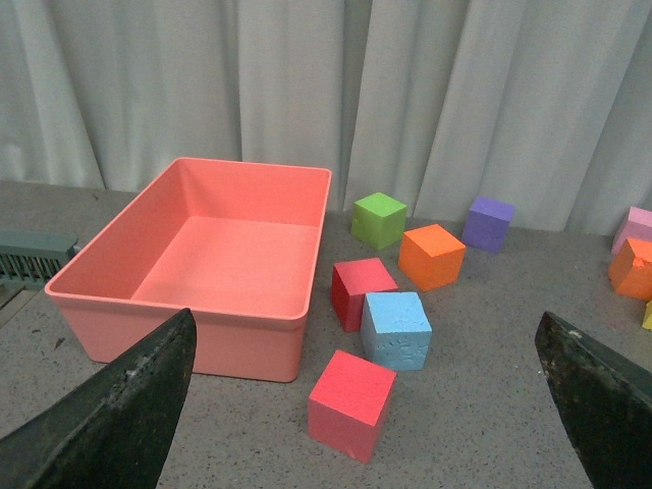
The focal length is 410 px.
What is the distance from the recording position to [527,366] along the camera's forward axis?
45.2cm

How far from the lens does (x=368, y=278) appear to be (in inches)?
18.52

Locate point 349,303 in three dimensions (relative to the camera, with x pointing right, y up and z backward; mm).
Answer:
(27, -59, -454)

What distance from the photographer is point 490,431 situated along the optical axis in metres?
0.382

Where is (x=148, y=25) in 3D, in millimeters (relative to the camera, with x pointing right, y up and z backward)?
(-267, 338, -607)

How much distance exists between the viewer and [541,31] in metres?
0.550

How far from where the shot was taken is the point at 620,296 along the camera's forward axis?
22.46 inches

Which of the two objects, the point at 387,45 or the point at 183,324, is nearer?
the point at 183,324

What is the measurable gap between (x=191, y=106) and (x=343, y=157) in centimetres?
26.0

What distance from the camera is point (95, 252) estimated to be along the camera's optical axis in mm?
424

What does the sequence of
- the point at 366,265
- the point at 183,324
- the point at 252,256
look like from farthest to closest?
the point at 252,256, the point at 366,265, the point at 183,324

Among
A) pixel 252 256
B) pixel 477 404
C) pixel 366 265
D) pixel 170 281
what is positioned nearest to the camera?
pixel 477 404

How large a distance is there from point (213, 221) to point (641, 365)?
0.613m

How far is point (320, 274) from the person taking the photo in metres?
0.574

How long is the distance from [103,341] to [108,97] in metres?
0.468

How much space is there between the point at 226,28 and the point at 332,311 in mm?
445

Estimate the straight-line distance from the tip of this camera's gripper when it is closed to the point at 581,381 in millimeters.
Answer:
47

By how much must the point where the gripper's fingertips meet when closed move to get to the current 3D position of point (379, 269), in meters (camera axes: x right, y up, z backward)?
(0.054, -0.004, -0.383)

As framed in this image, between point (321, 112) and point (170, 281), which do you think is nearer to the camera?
point (170, 281)

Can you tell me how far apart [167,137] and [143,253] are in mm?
257

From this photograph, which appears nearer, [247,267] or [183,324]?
[183,324]

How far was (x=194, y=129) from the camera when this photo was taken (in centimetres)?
66.9

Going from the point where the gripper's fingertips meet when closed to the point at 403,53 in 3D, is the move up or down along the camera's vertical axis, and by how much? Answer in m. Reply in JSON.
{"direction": "up", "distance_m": 0.297}

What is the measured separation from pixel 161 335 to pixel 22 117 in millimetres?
832

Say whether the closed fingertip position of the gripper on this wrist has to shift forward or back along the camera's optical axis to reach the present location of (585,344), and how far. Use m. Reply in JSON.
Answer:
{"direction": "back", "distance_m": 0.018}

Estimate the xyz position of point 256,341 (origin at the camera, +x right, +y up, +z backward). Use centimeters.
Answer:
(-6.3, -8.3, -37.0)

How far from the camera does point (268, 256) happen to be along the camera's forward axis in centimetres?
59.9
